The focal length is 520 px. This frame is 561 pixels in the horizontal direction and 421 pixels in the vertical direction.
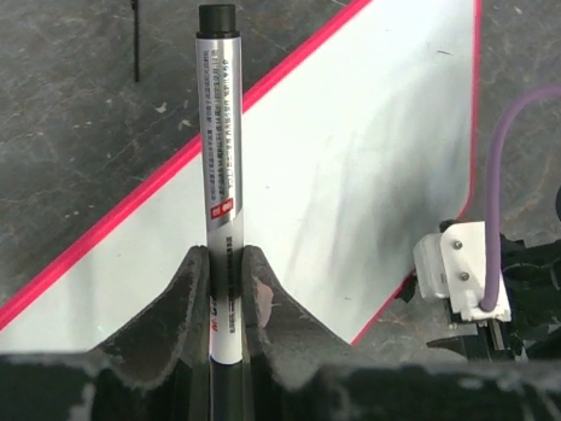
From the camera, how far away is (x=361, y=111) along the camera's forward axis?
1.060 ft

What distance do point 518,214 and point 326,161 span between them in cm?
37.2

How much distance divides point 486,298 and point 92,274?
223mm

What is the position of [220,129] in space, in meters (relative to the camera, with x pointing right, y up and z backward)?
(-0.015, 0.020, -0.127)

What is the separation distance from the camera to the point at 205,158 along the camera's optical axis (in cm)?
13.1

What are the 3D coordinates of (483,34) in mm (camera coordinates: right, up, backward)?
(230, 202, -610)

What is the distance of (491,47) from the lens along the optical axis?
0.613 m

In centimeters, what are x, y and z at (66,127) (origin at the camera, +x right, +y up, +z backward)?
(-18.0, 7.0, -42.1)

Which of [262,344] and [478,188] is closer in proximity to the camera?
[262,344]

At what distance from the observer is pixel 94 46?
1.431 feet

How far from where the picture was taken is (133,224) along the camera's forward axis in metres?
0.229

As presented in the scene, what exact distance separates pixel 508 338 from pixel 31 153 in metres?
0.383

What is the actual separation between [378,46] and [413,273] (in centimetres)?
25.8

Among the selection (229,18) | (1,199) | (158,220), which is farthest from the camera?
(1,199)

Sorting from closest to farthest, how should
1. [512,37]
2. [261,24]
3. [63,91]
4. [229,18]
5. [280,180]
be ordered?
[229,18]
[280,180]
[63,91]
[261,24]
[512,37]

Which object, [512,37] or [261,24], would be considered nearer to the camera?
[261,24]

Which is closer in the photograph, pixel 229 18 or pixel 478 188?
pixel 229 18

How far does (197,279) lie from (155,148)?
0.356 m

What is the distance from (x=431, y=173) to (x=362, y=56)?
16.9 cm

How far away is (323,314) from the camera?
396 mm

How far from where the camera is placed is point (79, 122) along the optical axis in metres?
0.425

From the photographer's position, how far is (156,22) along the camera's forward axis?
0.460 meters

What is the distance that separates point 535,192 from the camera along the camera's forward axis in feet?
2.022
